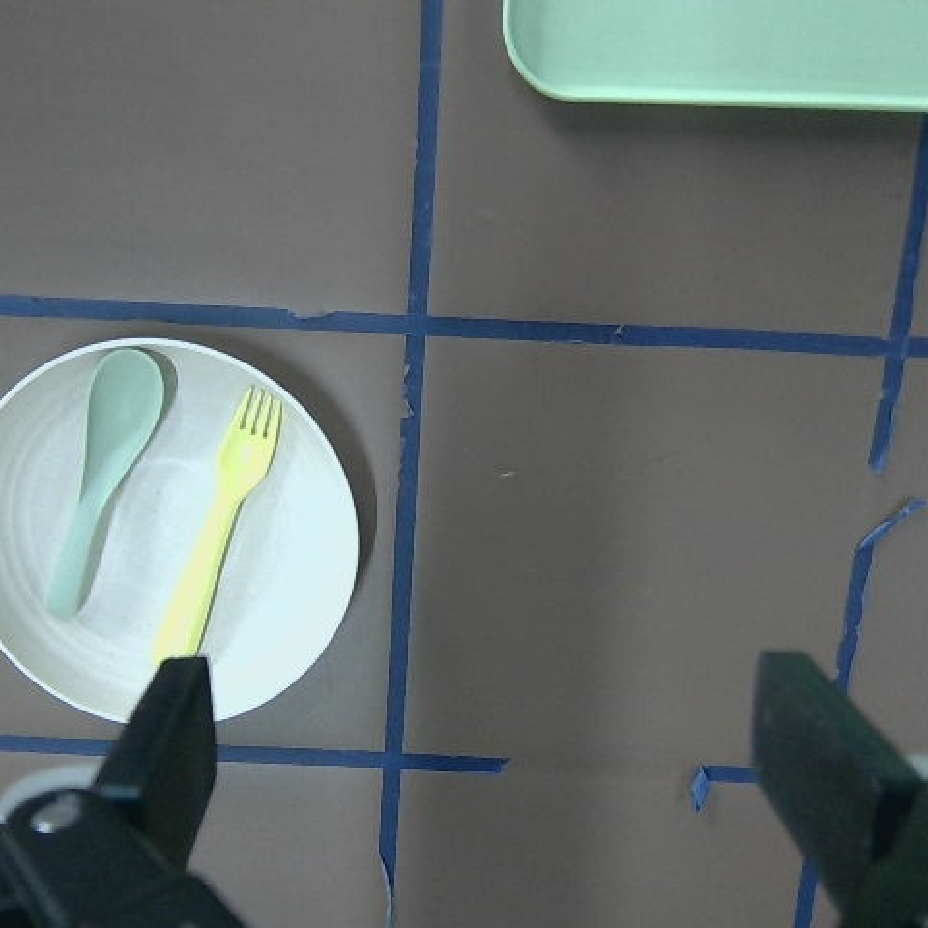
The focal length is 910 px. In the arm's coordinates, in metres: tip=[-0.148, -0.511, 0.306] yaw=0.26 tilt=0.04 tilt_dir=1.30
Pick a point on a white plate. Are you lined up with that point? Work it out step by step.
White plate: pixel (290, 565)
Going straight down, the gripper lands at: (441, 432)
Error right in the image: about -0.079 m
Error up in the image: about -0.069 m
Image right, in the arm's axes = (cos(yaw), sin(yaw)) = (cos(0.26), sin(0.26)) = (0.966, 0.257)
Image up, in the arm's axes = (-sin(yaw), cos(yaw)) = (-0.257, 0.966)
Move = error right * image right + error up * image up = -0.079 * (0.966, 0.257) + (-0.069) * (-0.257, 0.966) = (-0.059, -0.087) m
New position = tip + move = (-0.148, -0.511) + (-0.059, -0.087) = (-0.207, -0.598) m
Length of the move = sqrt((-0.059)^2 + (-0.087)^2) = 0.105 m
Lined up (within 0.02 m)? 0.105 >= 0.02, so no
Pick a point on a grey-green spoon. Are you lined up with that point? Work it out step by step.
Grey-green spoon: pixel (126, 387)
Going straight down, the gripper lands at: (441, 432)
Error right in the image: about -0.153 m
Error up in the image: about 0.026 m
Image right, in the arm's axes = (cos(yaw), sin(yaw)) = (cos(0.26), sin(0.26)) = (0.966, 0.257)
Image up, in the arm's axes = (-sin(yaw), cos(yaw)) = (-0.257, 0.966)
Move = error right * image right + error up * image up = -0.153 * (0.966, 0.257) + 0.026 * (-0.257, 0.966) = (-0.154, -0.014) m
New position = tip + move = (-0.148, -0.511) + (-0.154, -0.014) = (-0.302, -0.525) m
Length of the move = sqrt((-0.154)^2 + (-0.014)^2) = 0.155 m
Lined up (within 0.02 m)? 0.155 >= 0.02, so no
